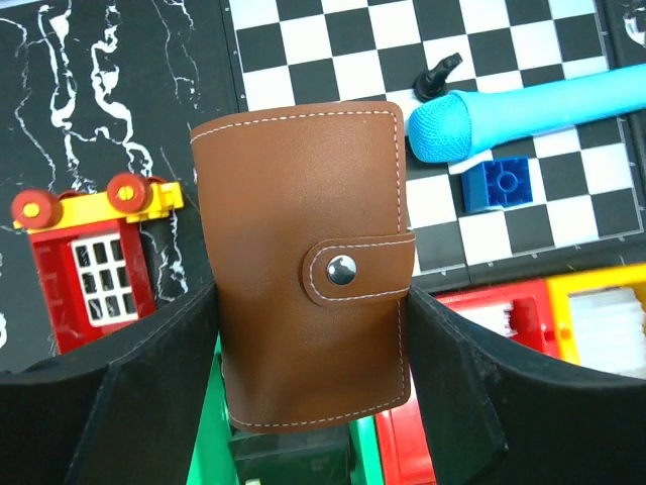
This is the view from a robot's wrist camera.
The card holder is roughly 7 cm across.
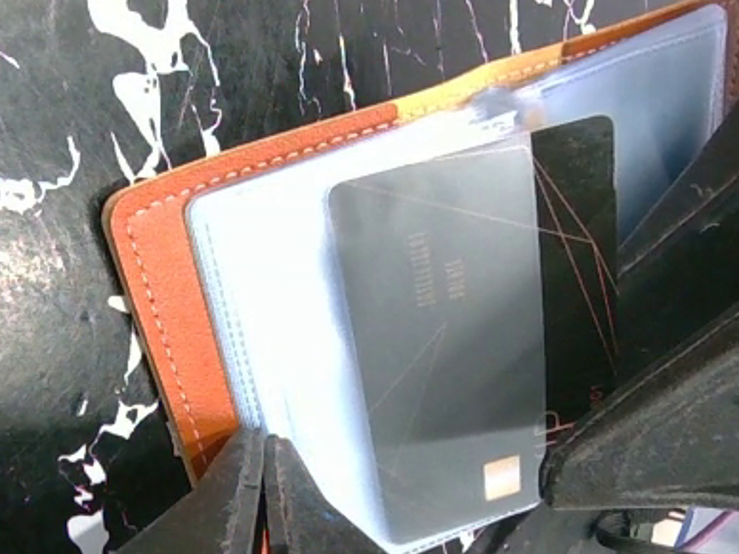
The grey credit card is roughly 5 cm across.
